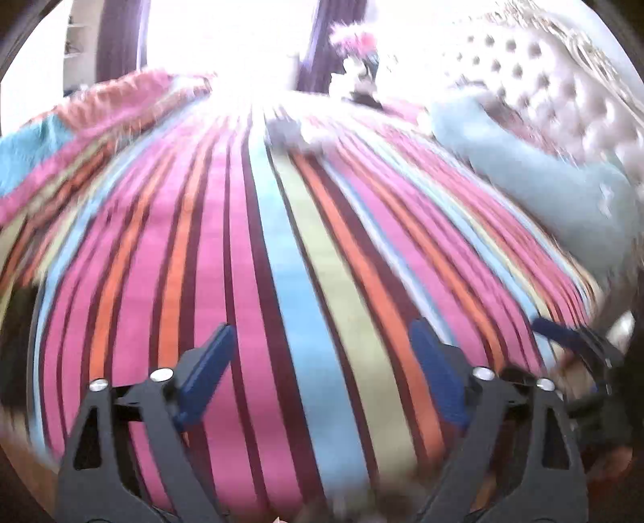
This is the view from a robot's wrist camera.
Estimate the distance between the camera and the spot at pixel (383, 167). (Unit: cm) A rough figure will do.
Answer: 43
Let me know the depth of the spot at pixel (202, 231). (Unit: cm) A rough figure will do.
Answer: 23
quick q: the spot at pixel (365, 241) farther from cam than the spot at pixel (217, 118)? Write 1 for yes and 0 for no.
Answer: 0
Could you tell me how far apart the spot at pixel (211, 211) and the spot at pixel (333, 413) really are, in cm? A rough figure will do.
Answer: 24
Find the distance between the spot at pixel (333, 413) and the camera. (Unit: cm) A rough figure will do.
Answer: 14
